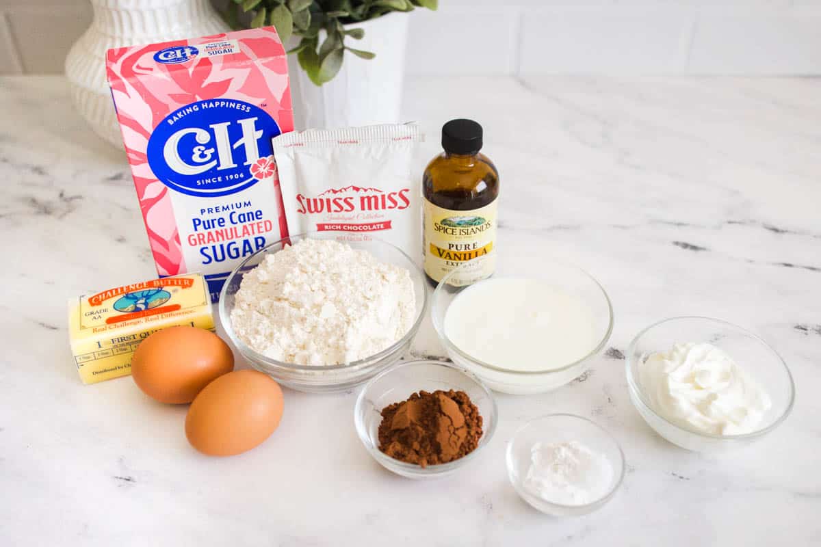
**Question:** Determine the length of the amber glass bottle at pixel column 460, row 205. Use centimetres.
**Answer:** 10.1 cm

**Question:** How far should the jaws open to grab the amber glass bottle at pixel column 460, row 205? Use centimetres.
**Answer:** 4.4 cm

**Question:** Would the clear glass bowl at pixel column 329, row 371 go between two walls 5 cm apart?
**Answer:** nope

**Question:** Not the length, the width: how wide is the glass bowl of milk at pixel column 521, row 321? Use centimetres.
**Answer:** 10.9 cm

**Question:** Find the true width of the glass bowl of flour at pixel column 324, row 309. Use centimetres.
**Answer:** 12.2 cm

